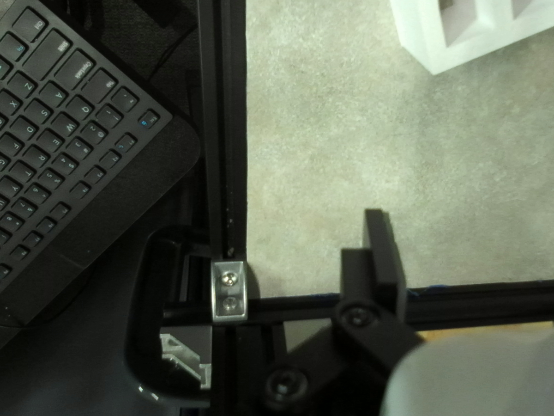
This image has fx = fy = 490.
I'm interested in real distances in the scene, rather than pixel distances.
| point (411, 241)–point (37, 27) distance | 29.5 centimetres |
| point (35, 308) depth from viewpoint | 51.6 centimetres |
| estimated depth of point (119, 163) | 41.7 centimetres |
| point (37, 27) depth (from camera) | 36.0 centimetres |
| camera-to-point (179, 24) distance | 104.5 centimetres |
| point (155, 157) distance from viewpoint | 42.4 centimetres |
